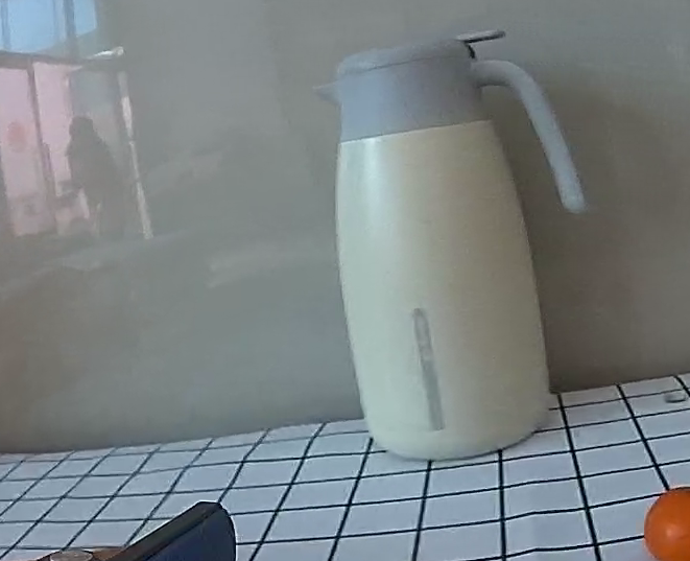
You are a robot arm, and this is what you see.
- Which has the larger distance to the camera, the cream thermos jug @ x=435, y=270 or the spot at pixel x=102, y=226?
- the spot at pixel x=102, y=226
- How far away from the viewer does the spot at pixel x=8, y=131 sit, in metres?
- 0.666 m
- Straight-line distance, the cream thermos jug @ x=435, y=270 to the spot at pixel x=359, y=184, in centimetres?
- 7.5 cm
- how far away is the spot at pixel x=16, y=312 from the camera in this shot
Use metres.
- 0.690 m
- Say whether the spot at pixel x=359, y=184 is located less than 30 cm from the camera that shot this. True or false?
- false
